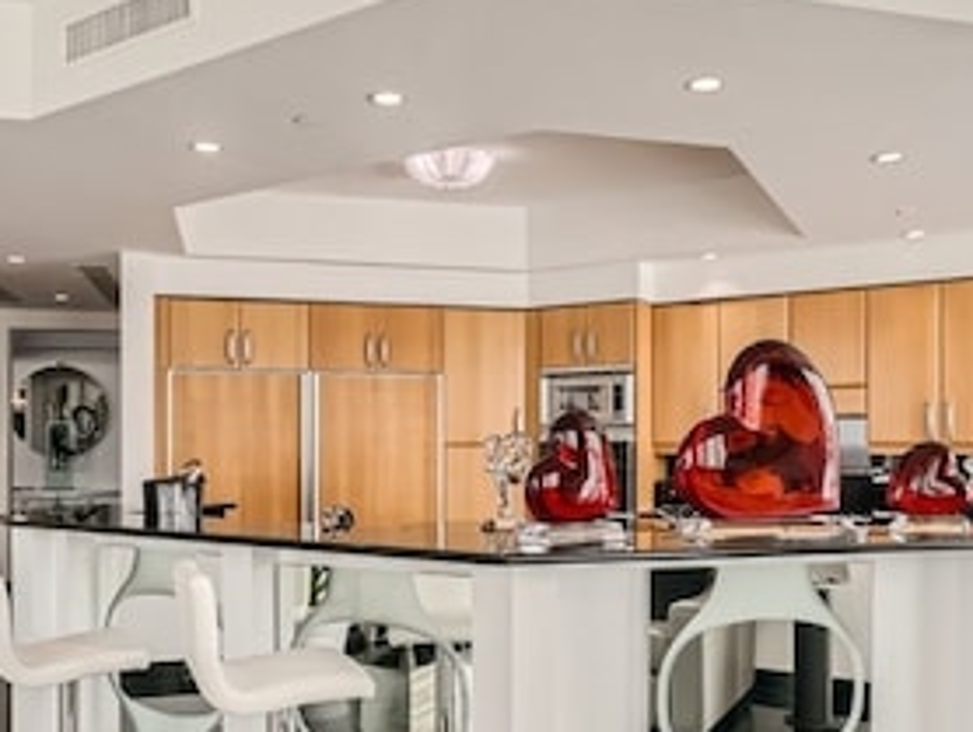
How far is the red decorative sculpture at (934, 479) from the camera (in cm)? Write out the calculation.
Opposite edges: (885, 492), (972, 492)
Physical size ≈ 26.2 cm
Size in pixels = 972 − 885 = 87 px
Focal length ≈ 1100 px
Depth = focal length × physical size / size in pixels = 1100 × 26.2 / 87 = 331.3 cm
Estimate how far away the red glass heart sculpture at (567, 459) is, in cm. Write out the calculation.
Opposite edges: (573, 407), (573, 524)
Physical size ≈ 33.7 cm
Size in pixels = 524 − 407 = 117 px
Depth = focal length × physical size / size in pixels = 1100 × 33.7 / 117 = 316.8 cm
